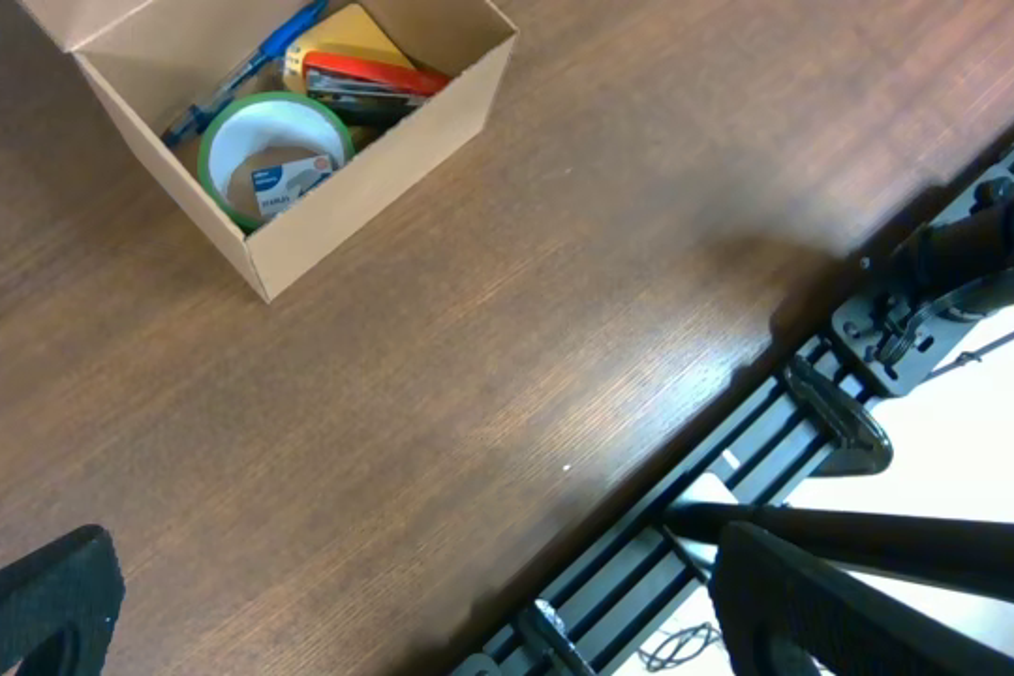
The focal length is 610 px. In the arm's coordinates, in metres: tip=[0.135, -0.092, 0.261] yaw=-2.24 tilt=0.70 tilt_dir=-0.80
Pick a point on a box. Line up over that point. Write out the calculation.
Box: at (156, 47)
Spot straight below the gripper: (370, 505)
Error right in the picture ≈ -0.127 m
Error up in the picture ≈ 0.244 m
Picture right, in the arm's axes = (cos(yaw), sin(yaw)) = (cos(-2.24), sin(-2.24)) = (-0.620, -0.784)
Picture up, in the arm's axes = (-sin(yaw), cos(yaw)) = (0.784, -0.620)
Move = error right × picture right + error up × picture up = -0.127 × (-0.620, -0.784) + 0.244 × (0.784, -0.620) = (0.270, -0.052) m
Target = tip + move = (0.135, -0.092) + (0.270, -0.052) = (0.405, -0.144) m
Length of the move = √(0.270² + (-0.052)²) = 0.275 m
Lined up before the move (within 0.02 m)? 0.275 ≥ 0.02, so no
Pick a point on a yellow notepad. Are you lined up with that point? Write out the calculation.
Yellow notepad: at (350, 36)
Spot straight below the gripper: (370, 505)
Error right in the picture ≈ -0.024 m
Error up in the picture ≈ 0.307 m
Picture right, in the arm's axes = (cos(yaw), sin(yaw)) = (cos(-2.24), sin(-2.24)) = (-0.620, -0.784)
Picture up, in the arm's axes = (-sin(yaw), cos(yaw)) = (0.784, -0.620)
Move = error right × picture right + error up × picture up = -0.024 × (-0.620, -0.784) + 0.307 × (0.784, -0.620) = (0.256, -0.172) m
Target = tip + move = (0.135, -0.092) + (0.256, -0.172) = (0.391, -0.264) m
Length of the move = √(0.256² + (-0.172)²) = 0.308 m
Lined up (within 0.02 m)? 0.308 ≥ 0.02, so no
